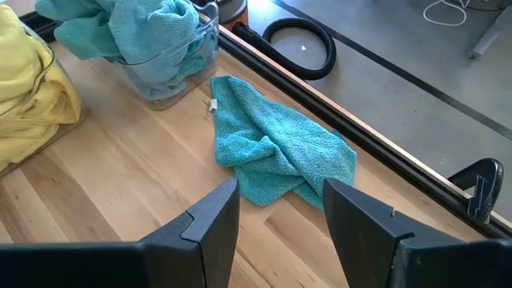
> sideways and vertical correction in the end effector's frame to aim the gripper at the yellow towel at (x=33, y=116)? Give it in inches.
left: 12.4 inches and down: 1.2 inches
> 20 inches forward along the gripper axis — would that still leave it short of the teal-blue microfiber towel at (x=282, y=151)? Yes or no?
no
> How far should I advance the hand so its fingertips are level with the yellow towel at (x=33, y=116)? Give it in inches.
about 9.3 inches
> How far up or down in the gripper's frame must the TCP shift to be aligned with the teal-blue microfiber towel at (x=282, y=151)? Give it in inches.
down: 3.1 inches
